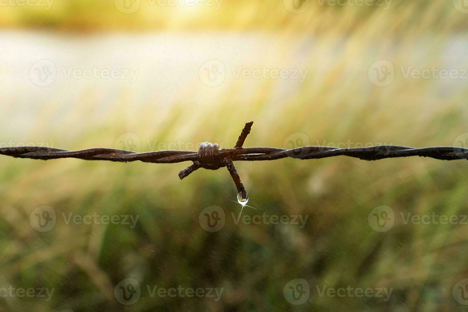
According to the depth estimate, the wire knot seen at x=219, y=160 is 17 centimeters from the camera.
